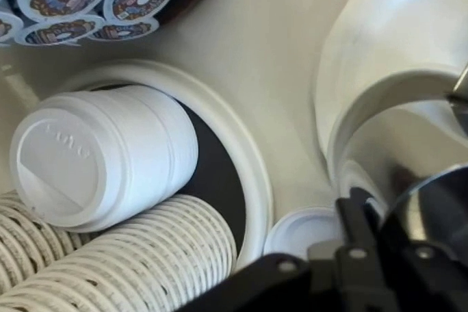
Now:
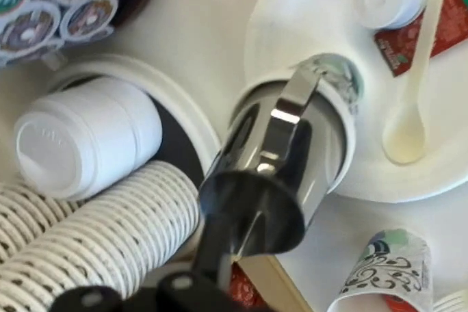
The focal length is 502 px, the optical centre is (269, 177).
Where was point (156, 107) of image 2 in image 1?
[195, 129]
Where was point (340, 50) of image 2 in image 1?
[441, 70]
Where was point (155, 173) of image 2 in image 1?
[185, 208]
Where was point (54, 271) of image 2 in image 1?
out of view
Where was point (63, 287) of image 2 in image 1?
out of view
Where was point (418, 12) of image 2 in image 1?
out of view
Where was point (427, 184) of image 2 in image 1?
out of view
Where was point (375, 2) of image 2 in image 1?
out of view
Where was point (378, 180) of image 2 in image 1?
out of view
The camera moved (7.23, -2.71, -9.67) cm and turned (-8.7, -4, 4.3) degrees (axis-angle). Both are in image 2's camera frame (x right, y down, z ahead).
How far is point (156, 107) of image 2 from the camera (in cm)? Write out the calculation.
Same point in image 1: (195, 129)
Lens distortion: small
Without the rotation = (195, 129) rotated by (8.7, 4, -4.3) degrees = (223, 56)
Parallax in x = 223 − 156 = 67 px
Pixels from centre = 223 − 269 = -46 px
Depth = (focal length × move right − pixels from centre × move ahead) ÷ parallax = (502 × 7.23 − (-46) × (-9.67)) ÷ 67 = (3629.46 − 444.82) ÷ 67 = 3184.64 ÷ 67 = 47.5 cm
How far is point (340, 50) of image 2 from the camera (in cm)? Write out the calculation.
Same point in image 1: (441, 70)
Lens distortion: small
Without the rotation = (441, 70) rotated by (8.7, 4, -4.3) degrees = (478, -32)
Parallax in x = 478 − 340 = 138 px
Pixels from centre = 478 − 269 = 209 px
Depth = (focal length × move right − pixels from centre × move ahead) ÷ parallax = (502 × 7.23 − 209 × (-9.67)) ÷ 138 = (3629.46 − (-2021.03)) ÷ 138 = 5650.49 ÷ 138 = 40.9 cm
